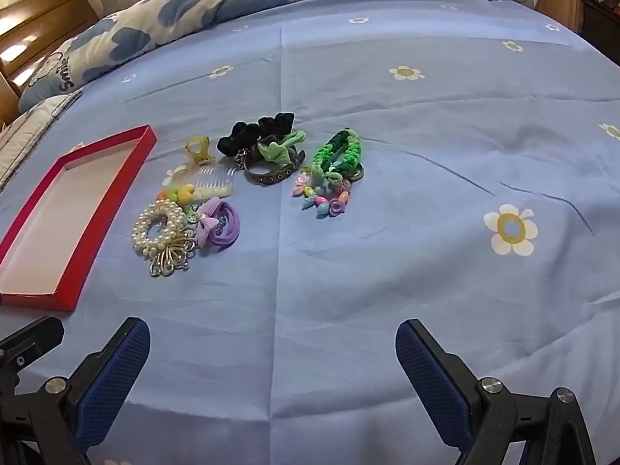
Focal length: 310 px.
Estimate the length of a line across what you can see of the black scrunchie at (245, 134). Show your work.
Actual size ≈ 8.8 cm
Edges: (217, 147), (294, 116)
Size in pixels = √((294 − 217)² + (147 − 116)²) = 83 px
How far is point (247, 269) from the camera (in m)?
0.23
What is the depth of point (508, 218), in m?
0.18
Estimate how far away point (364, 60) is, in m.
0.42
